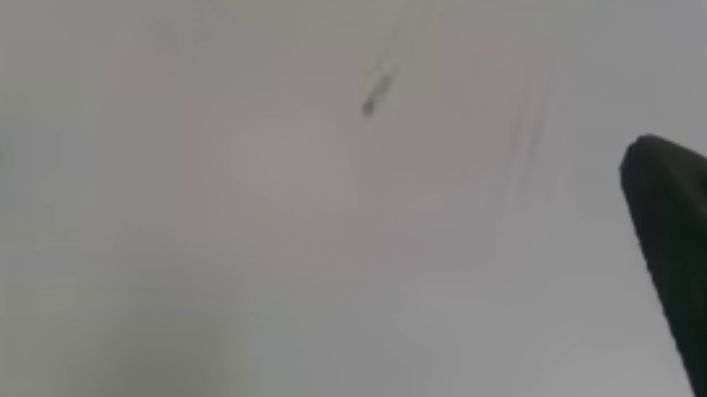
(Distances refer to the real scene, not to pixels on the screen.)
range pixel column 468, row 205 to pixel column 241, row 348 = 9 cm.
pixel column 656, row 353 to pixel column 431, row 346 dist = 7 cm.
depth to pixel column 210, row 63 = 28 cm.
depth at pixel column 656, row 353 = 27 cm.
